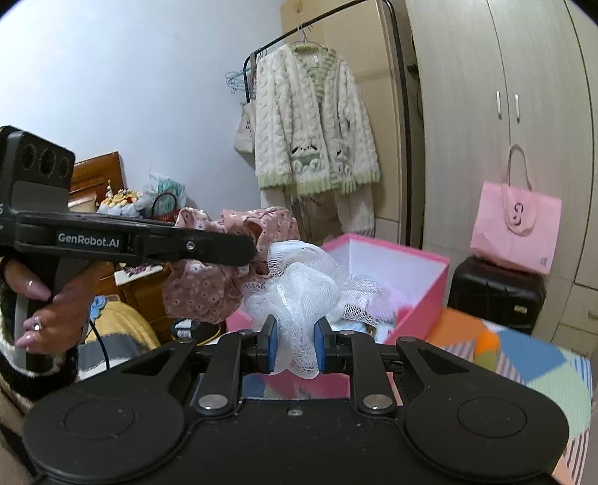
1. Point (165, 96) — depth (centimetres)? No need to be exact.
Point (165, 96) sits about 118 centimetres away.
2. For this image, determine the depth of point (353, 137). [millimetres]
Roughly 1120 millimetres.
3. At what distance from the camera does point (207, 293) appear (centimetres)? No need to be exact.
17 centimetres, roughly.
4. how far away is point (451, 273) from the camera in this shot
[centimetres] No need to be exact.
Roughly 104 centimetres.
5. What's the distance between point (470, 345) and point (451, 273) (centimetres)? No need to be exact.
Estimated: 79 centimetres.
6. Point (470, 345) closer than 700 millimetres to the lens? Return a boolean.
True
